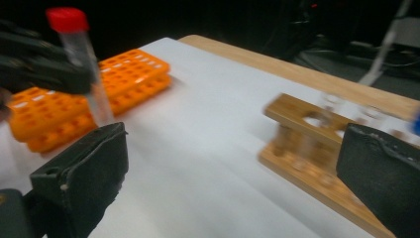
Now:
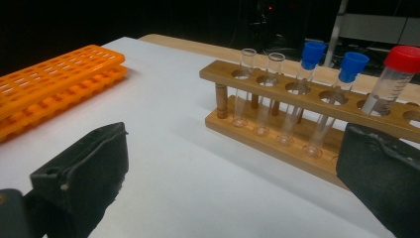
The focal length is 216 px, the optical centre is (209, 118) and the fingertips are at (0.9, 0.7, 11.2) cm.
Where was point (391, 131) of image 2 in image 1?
out of view
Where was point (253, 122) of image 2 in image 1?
[318, 168]
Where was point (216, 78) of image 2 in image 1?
[283, 120]
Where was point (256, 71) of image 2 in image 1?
[335, 117]
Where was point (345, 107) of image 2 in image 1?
out of view
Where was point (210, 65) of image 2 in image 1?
[277, 101]
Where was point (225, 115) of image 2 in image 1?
[283, 153]
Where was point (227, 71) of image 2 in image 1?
[297, 112]
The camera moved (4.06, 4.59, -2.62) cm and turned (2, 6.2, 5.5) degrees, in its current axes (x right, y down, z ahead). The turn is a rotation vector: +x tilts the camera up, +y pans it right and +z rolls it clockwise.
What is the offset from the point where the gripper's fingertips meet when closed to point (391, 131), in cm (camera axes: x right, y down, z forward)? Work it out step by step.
Same point in image 1: out of view, so can't triangulate
Depth ≈ 15.7 cm
Right of the camera ≈ 13.4 cm
Down from the camera ≈ 0.9 cm
From the fingertips = (right, down, depth) - fingertips = (13.4, 0.9, 15.7) - (0.9, 0.7, 11.2) = (12.5, 0.2, 4.5) cm
Between the fingers? no
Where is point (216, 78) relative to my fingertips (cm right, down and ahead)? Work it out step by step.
Same point in image 1: (283, 120)
Lens distortion: small
With the camera's turn undone = (283, 120) rotated by (-2, -6.2, -5.5) degrees = (258, 122)
Disparity in y = 122 - 78 = 44 px
Pixels from centre = 122 - 118 = 4 px
Depth = (focal length * move down - pixels from centre * move ahead) / disparity = (216 * 4.59 - 4 * (-2.62)) / 44 = (991.44 - (-10.48)) / 44 = 1001.92 / 44 = 22.8 cm
Right of the camera = (x - centre x) * depth / focal length = (216 - 209) * 22.8 / 216 = 0.7 cm
Down from the camera = (y - centre y) * depth / focal length = (78 - 118) * 22.8 / 216 = -4.2 cm
From the fingertips = (right, down, depth) - fingertips = (0.7, -4.2, 22.8) - (0.9, 0.7, 11.2) = (-0.2, -4.9, 11.6) cm
Between the fingers? no
